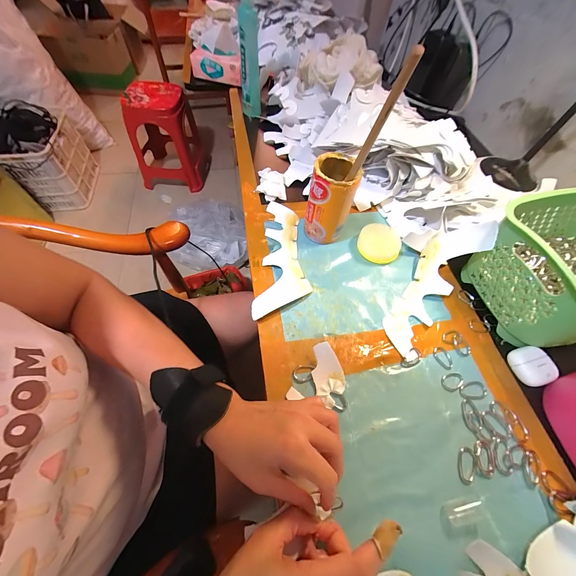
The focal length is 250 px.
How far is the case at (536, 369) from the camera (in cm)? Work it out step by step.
Edge pixels: (519, 347), (546, 385)
Real size ~ 5.9 cm
Size in the image = sqrt((546 - 519)**2 + (385 - 347)**2) = 47 px
Distance = focal length * real size / size in the image = 250 * 5.9 / 47 = 31.4 cm
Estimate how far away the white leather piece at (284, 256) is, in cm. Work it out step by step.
Edge pixels: (275, 202), (257, 320)
Real size ~ 18.7 cm
Size in the image = sqrt((275 - 257)**2 + (320 - 202)**2) = 119 px
Distance = focal length * real size / size in the image = 250 * 18.7 / 119 = 39.3 cm
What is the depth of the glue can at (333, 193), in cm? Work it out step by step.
Edge pixels: (343, 154), (314, 241)
Real size ~ 13.8 cm
Size in the image = sqrt((343 - 314)**2 + (241 - 154)**2) = 92 px
Distance = focal length * real size / size in the image = 250 * 13.8 / 92 = 37.5 cm
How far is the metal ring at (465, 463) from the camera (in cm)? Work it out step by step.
Edge pixels: (467, 447), (467, 485)
Real size ~ 4.2 cm
Size in the image = 485 - 447 = 38 px
Distance = focal length * real size / size in the image = 250 * 4.2 / 38 = 27.6 cm
